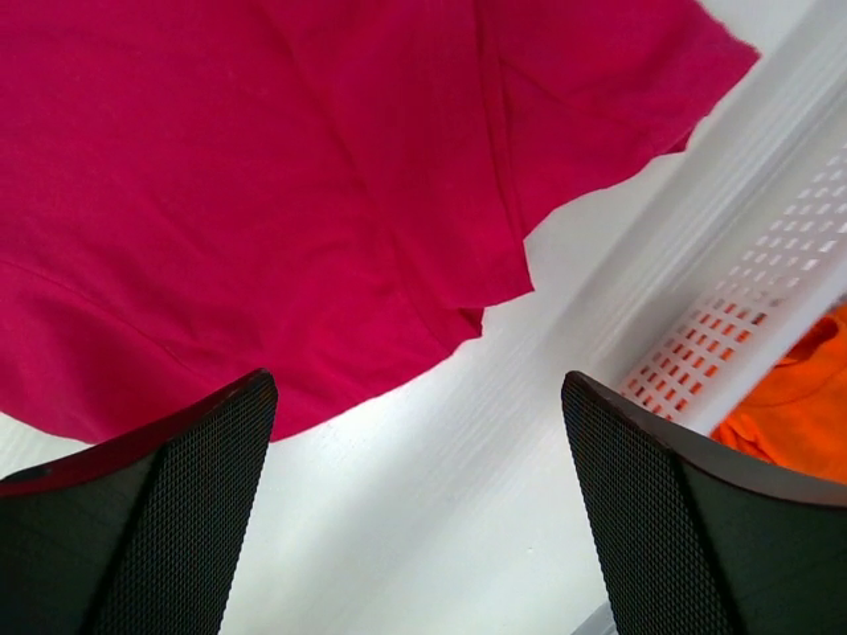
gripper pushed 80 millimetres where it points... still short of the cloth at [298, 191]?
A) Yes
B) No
A
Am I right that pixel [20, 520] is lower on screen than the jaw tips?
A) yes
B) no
A
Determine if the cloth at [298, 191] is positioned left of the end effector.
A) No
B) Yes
B
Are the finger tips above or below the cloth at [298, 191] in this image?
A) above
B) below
B
